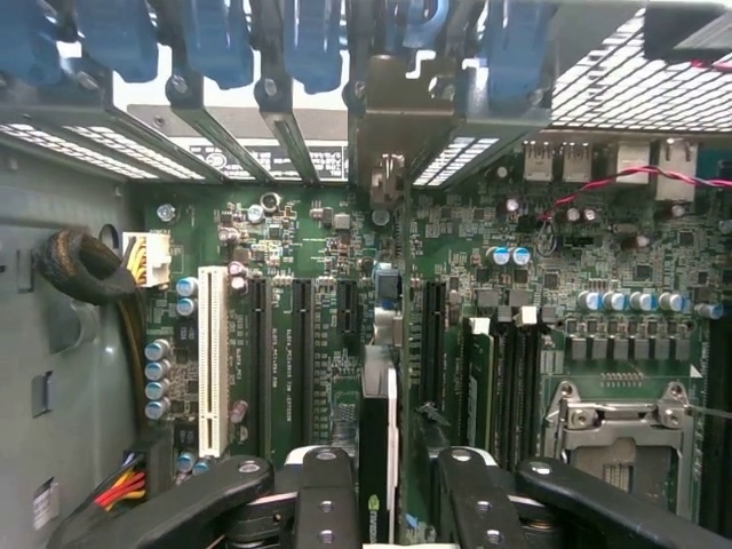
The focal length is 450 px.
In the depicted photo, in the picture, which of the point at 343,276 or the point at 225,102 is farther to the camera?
the point at 343,276

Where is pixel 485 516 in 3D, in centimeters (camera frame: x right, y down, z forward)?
(2.2, 4.3, 8.2)

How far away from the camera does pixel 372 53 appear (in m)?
0.097

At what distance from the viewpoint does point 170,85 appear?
10.0 cm

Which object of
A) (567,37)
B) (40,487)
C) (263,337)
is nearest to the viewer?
(567,37)

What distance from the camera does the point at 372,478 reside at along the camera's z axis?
12.9 cm

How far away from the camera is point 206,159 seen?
0.161m

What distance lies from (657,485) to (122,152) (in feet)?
0.914

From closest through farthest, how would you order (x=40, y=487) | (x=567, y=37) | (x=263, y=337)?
(x=567, y=37) → (x=40, y=487) → (x=263, y=337)

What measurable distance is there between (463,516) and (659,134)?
173 mm

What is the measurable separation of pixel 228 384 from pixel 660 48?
19.9cm

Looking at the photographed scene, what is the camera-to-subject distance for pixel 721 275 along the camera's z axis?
220 millimetres

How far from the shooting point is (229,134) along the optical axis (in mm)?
126

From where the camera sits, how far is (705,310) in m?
0.216

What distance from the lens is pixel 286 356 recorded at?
21.4cm

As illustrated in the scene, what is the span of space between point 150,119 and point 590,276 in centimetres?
19.8

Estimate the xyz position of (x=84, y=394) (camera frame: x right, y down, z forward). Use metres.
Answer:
(-0.111, 0.045, 0.176)

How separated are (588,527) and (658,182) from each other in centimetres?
15.5

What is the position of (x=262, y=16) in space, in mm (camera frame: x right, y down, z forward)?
(-21, -53, 90)

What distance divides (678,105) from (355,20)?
12.2 centimetres

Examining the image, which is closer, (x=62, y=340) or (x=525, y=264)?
(x=62, y=340)

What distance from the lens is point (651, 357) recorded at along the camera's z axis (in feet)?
0.706

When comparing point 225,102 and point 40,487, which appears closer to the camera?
point 225,102
